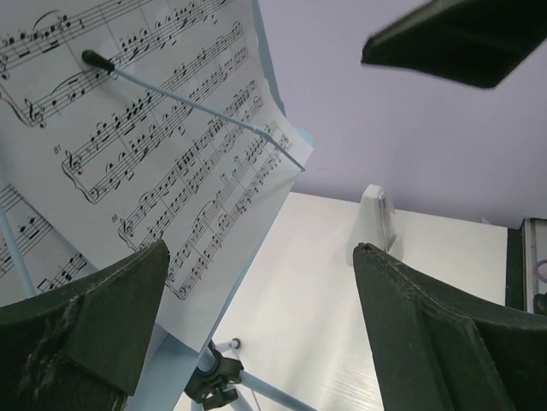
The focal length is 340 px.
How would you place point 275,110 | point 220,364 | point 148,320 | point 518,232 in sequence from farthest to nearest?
point 518,232 > point 220,364 > point 275,110 > point 148,320

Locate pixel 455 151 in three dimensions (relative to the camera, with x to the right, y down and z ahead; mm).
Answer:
(388, -124, 718)

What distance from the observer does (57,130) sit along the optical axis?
5.61 inches

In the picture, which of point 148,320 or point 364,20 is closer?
point 148,320

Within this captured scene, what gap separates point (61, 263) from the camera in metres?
0.151

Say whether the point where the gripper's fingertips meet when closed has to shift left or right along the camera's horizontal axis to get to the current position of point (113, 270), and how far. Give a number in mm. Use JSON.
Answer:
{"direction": "left", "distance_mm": 46}

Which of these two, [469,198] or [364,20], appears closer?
[364,20]

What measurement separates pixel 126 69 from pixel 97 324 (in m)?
0.133

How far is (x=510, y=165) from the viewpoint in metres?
0.686

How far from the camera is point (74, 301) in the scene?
3.24 inches

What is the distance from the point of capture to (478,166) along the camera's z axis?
71.7cm

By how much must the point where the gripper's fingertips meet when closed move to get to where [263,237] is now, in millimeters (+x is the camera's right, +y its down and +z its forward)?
(-3, 3, 114)

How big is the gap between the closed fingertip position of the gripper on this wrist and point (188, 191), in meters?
0.095

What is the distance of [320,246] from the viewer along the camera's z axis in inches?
32.07

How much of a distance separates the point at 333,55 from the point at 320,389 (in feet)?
2.118

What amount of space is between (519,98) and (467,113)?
3.34 inches

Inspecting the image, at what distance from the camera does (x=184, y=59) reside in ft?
0.679

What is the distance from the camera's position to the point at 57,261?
0.490 ft

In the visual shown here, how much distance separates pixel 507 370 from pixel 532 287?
0.748 meters

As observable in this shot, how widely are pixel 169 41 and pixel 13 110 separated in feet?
0.321

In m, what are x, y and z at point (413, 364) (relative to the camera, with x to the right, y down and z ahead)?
(0.037, 0.041, 0.088)

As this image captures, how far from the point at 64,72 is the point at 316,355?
607 millimetres

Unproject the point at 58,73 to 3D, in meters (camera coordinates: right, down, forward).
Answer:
(-0.092, -0.058, 0.140)

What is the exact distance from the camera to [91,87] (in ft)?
0.506

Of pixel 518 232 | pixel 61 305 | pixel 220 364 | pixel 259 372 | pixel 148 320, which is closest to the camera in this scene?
pixel 61 305

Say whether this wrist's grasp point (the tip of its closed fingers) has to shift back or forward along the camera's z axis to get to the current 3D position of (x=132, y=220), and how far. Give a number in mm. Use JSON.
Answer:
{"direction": "forward", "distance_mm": 34}

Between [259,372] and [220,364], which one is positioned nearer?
[220,364]
